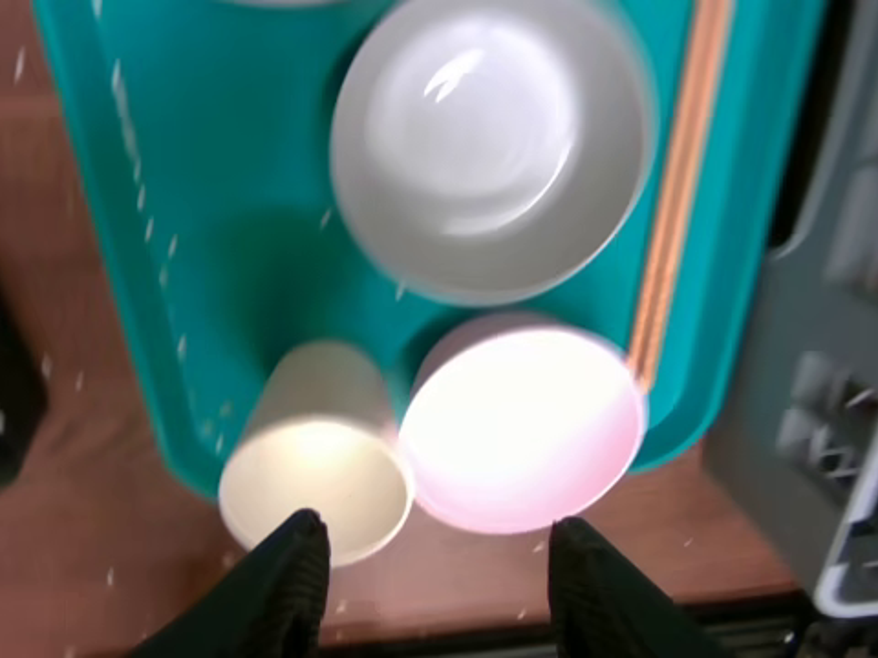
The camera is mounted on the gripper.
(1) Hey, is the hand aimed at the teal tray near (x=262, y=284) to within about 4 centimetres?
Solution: No.
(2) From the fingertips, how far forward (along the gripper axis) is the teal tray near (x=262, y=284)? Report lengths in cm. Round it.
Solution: About 19 centimetres.
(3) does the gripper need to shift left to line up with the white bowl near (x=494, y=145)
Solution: No.
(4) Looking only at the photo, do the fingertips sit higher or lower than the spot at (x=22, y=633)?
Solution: Higher.
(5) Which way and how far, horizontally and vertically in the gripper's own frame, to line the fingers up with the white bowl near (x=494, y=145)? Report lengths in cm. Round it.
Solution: 2 centimetres right, then 3 centimetres up.
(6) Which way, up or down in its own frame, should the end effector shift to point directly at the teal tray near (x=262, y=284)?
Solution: Down.
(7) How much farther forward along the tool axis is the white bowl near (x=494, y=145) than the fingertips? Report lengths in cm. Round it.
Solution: About 20 centimetres.
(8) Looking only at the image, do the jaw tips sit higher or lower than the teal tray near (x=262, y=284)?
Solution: Lower.
